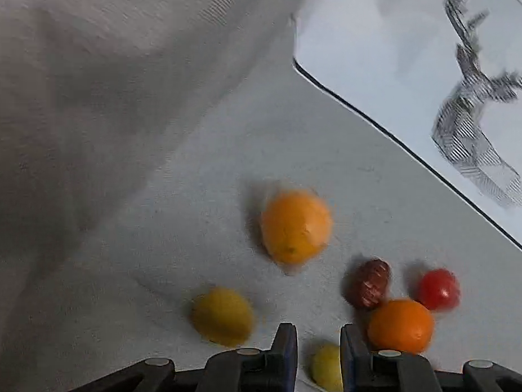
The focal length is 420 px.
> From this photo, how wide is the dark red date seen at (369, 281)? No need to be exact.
2 cm.
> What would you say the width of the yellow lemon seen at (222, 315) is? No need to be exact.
3 cm.
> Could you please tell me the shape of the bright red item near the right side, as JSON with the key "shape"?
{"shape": "round"}
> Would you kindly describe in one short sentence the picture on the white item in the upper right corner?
It has a grey drawing of a deer with antlers.
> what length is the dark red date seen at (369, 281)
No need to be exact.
3 cm.
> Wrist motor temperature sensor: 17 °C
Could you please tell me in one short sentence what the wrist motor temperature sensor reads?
The wrist motor temperature sensor reads 17 °C.
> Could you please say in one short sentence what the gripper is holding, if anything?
The gripper doesn't appear to be holding anything.
